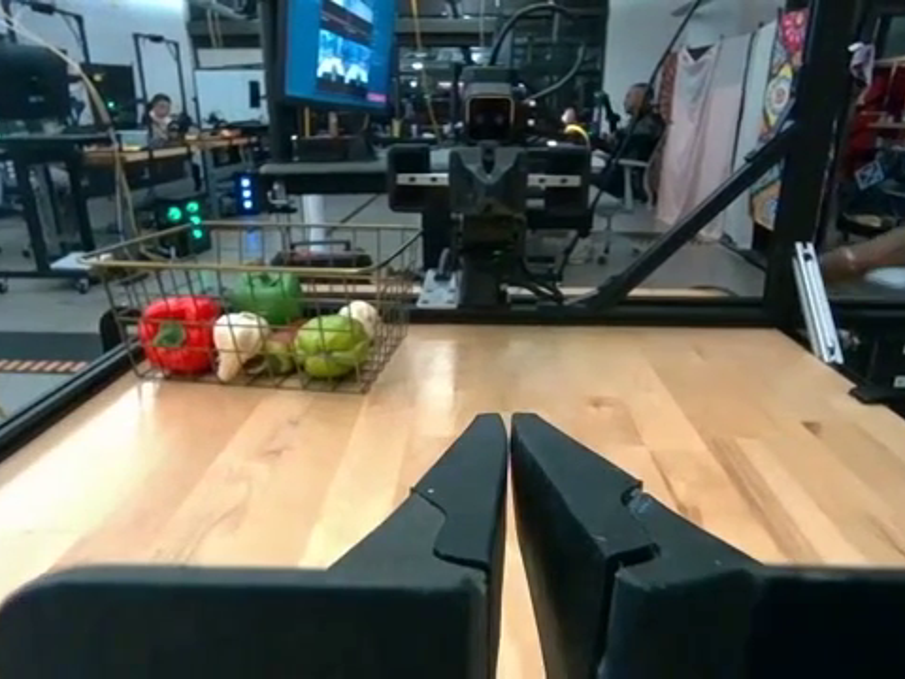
> Taking the green vegetable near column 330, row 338 as the fixed target, in which direction, right or left, must the red pepper travel within the frame?
Right.
> Is the green vegetable less wide than 5 cm?
No.
> From this view, does the red pepper appear wider than 4 cm?
Yes.
